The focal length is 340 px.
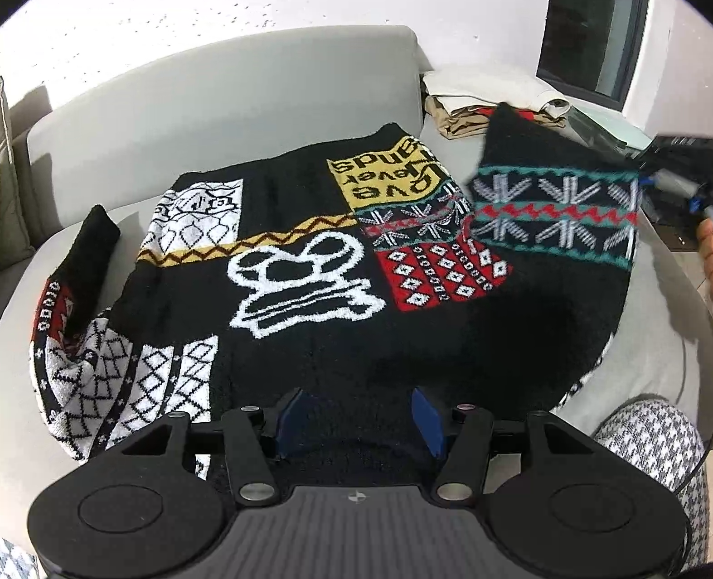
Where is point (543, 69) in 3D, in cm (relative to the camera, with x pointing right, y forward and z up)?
(51.2, 69.1, 61.6)

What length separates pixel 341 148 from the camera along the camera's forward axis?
0.534 meters

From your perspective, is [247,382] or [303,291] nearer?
[247,382]

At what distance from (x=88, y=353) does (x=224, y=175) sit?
14.65 inches

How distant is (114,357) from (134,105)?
0.503 meters

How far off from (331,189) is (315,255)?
0.437ft

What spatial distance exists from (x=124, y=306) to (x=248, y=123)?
38.6 centimetres

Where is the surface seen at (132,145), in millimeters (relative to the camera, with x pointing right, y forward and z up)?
(-431, 508, 282)

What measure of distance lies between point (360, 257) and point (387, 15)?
1.838ft

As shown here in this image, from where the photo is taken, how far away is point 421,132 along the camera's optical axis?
0.552 m

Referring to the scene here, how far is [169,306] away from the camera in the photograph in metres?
0.341

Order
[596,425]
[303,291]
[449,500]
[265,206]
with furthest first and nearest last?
[265,206]
[303,291]
[596,425]
[449,500]

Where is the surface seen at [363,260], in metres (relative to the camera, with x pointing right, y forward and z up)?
(0.008, 0.368, 0.031)

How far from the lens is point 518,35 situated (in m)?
0.568

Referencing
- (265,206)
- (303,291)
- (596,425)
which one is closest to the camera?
(596,425)

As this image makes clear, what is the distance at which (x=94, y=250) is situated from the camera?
0.361 m

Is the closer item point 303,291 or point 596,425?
point 596,425

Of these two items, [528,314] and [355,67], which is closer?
[528,314]

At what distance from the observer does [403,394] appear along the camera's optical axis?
9.92 inches

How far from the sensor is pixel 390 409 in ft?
0.798

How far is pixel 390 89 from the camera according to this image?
21.14 inches

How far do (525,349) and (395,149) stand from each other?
1.256 ft

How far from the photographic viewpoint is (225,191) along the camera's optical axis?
1.572 ft
